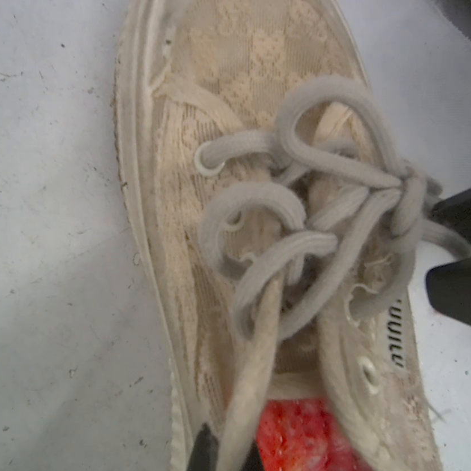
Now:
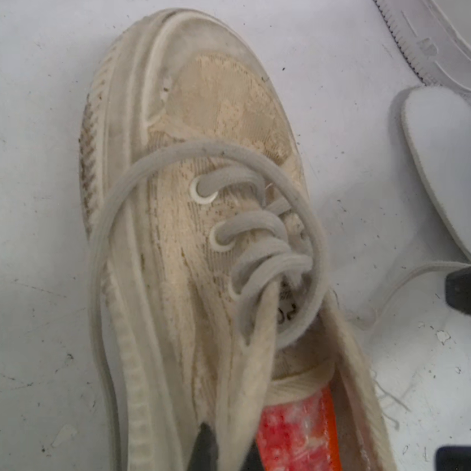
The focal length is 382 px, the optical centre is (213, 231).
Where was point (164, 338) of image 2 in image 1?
moved
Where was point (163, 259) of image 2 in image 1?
moved
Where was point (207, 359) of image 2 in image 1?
moved
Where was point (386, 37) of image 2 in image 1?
out of view
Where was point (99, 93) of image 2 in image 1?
moved
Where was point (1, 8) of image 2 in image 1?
out of view
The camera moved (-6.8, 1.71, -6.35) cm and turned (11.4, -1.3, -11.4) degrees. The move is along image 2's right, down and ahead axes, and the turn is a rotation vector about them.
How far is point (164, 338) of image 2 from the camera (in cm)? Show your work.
In image 1: it moved, so can't triangulate
Depth by eye ≈ 9.9 cm
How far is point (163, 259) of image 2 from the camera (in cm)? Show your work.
In image 1: it moved, so can't triangulate
Depth by eye ≈ 10.5 cm
